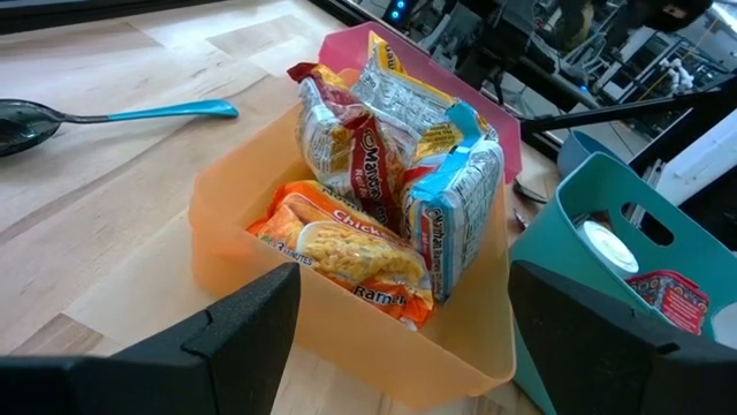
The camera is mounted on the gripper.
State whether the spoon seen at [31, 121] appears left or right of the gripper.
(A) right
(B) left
(B) left
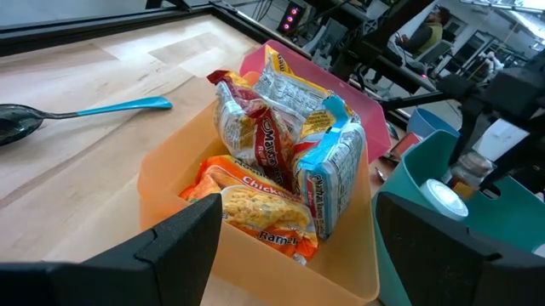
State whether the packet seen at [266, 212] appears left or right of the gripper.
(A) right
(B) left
(B) left
